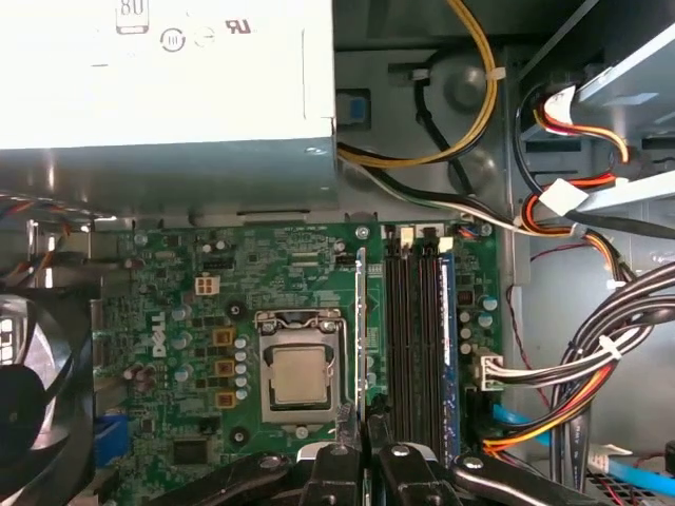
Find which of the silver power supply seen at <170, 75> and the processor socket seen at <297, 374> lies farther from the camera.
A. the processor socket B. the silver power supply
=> A. the processor socket
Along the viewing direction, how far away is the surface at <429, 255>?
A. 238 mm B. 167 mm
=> A. 238 mm
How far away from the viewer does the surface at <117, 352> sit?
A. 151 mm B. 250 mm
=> B. 250 mm
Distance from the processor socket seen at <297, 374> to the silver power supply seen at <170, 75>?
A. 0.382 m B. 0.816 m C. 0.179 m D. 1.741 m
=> C. 0.179 m
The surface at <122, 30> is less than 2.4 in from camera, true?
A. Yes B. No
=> B. No
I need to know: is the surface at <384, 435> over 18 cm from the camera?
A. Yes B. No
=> B. No
